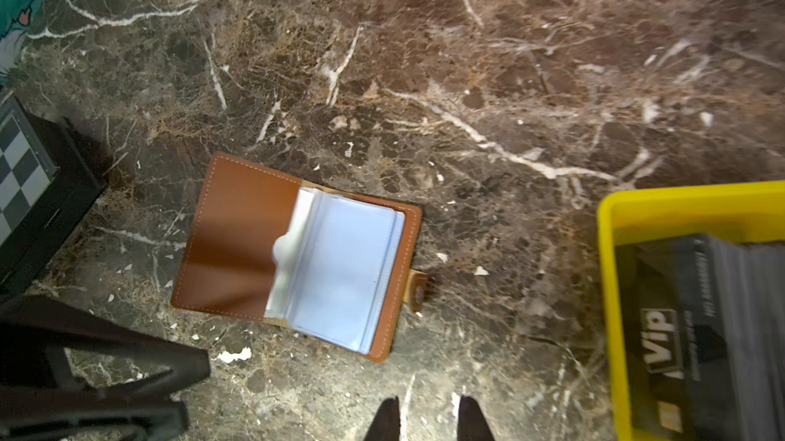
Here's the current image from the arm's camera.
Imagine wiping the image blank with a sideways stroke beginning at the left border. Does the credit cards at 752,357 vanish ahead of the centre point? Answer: No.
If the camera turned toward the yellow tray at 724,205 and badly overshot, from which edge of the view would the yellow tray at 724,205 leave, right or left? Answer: Left.
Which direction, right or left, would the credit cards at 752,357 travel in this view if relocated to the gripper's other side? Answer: Left.
